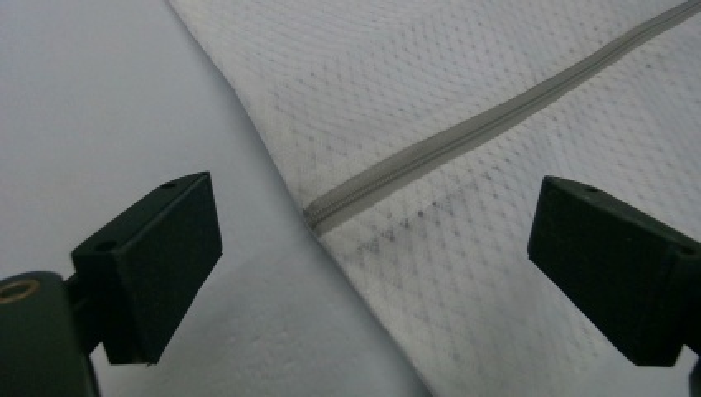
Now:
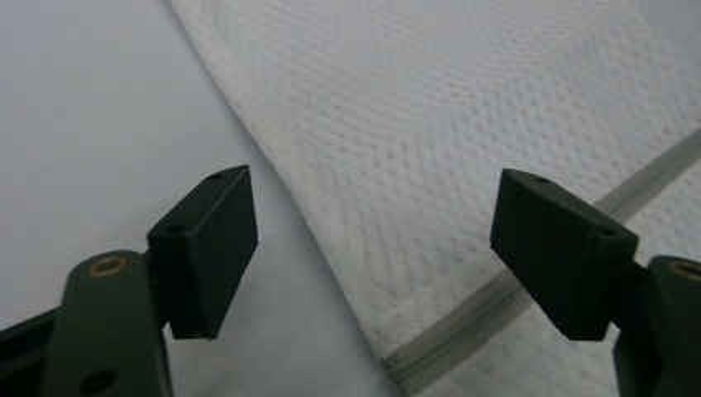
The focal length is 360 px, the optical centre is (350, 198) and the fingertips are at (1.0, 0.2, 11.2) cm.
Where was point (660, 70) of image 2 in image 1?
[569, 1]
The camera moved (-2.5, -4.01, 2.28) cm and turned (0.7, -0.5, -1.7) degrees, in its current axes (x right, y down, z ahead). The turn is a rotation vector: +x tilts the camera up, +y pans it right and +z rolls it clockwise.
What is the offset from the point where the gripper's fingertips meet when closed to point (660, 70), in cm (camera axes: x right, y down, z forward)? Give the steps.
Same point in image 1: (569, 1)
Lens distortion: small
Without the rotation = (569, 1) rotated by (-0.7, 0.5, 1.7) degrees = (578, 12)
Disparity in x = 578 - 660 = -82 px
Pixels from centre = 578 - 350 = 228 px
Depth = (focal length * move right - pixels from centre * move ahead) / disparity = (360 * (-2.5) - 228 * 2.28) / (-82) = (-900 - 519.84) / (-82) = -1419.84 / (-82) = 17.3 cm
Right of the camera = (x - centre x) * depth / focal length = (660 - 350) * 17.3 / 360 = 14.9 cm
Down from the camera = (y - centre y) * depth / focal length = (70 - 198) * 17.3 / 360 = -6.2 cm
From the fingertips = (right, down, depth) - fingertips = (14.9, -6.2, 17.3) - (1.0, 0.2, 11.2) = (13.9, -6.4, 6.1) cm
Is that point where the fingertips would close? no
